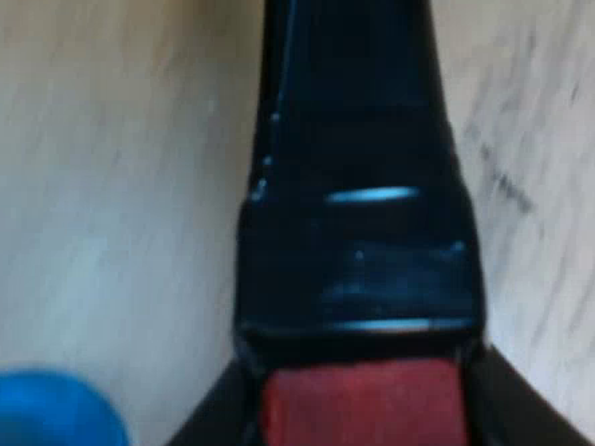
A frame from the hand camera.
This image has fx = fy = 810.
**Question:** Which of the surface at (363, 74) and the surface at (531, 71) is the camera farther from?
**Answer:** surface at (531, 71)

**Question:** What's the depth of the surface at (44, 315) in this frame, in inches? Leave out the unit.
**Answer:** 8.8

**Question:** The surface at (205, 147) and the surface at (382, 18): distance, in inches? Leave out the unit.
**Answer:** 5.6

